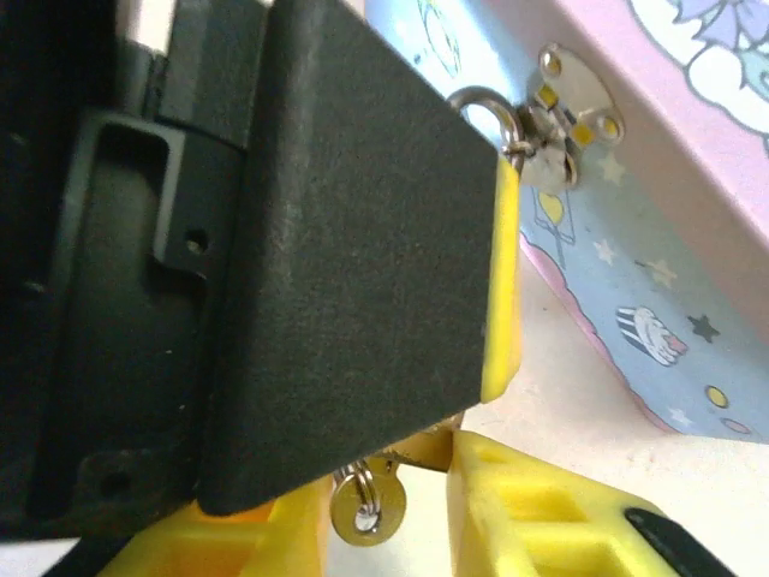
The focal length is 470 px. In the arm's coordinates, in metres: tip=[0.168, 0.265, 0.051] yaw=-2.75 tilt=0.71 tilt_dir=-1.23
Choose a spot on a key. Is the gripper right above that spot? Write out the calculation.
Key: pixel (364, 511)
Where the gripper would land: (388, 457)
Error right in the image: about -0.004 m
Error up in the image: about -0.008 m
Image right, in the arm's axes = (cos(yaw), sin(yaw)) = (cos(-2.75), sin(-2.75)) = (-0.924, -0.382)
Image up, in the arm's axes = (-sin(yaw), cos(yaw)) = (0.382, -0.924)
Move = error right * image right + error up * image up = -0.004 * (-0.924, -0.382) + (-0.008) * (0.382, -0.924) = (0.001, 0.009) m
New position = tip + move = (0.168, 0.265) + (0.001, 0.009) = (0.169, 0.274) m
Length of the move = sqrt(0.001^2 + 0.009^2) = 0.009 m
Lined up (within 0.02 m)? 0.009 < 0.02, so yes
